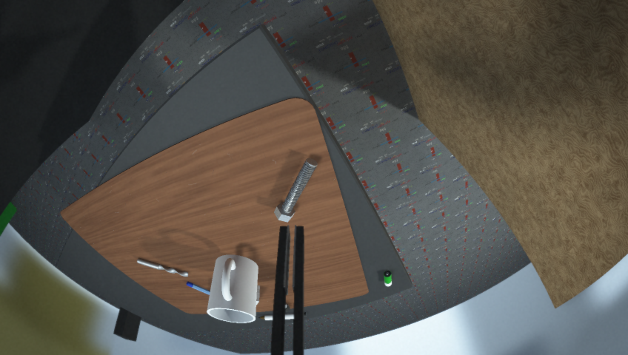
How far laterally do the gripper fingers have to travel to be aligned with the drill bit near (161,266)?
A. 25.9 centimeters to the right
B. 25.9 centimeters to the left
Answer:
B. 25.9 centimeters to the left
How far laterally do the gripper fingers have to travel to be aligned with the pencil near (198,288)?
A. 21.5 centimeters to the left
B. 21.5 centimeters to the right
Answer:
A. 21.5 centimeters to the left
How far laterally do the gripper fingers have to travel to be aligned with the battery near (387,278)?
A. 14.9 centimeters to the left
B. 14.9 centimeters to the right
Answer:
B. 14.9 centimeters to the right
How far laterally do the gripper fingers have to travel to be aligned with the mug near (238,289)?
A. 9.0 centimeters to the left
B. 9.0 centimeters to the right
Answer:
A. 9.0 centimeters to the left
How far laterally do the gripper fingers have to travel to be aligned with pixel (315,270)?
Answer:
1.6 centimeters to the right
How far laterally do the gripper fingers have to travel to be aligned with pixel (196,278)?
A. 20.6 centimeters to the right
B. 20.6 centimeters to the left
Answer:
B. 20.6 centimeters to the left
